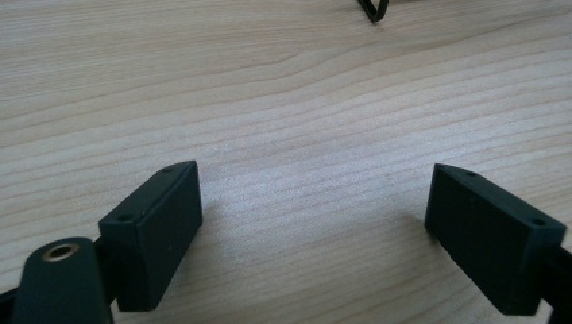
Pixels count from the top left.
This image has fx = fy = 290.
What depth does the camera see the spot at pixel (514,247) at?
Approximately 62 mm.
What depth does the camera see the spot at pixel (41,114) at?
Approximately 122 mm.
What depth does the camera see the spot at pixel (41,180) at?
Approximately 108 mm.
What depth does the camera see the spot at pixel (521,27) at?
Approximately 154 mm.
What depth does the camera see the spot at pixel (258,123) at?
Approximately 122 mm.
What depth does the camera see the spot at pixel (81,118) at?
Approximately 122 mm.
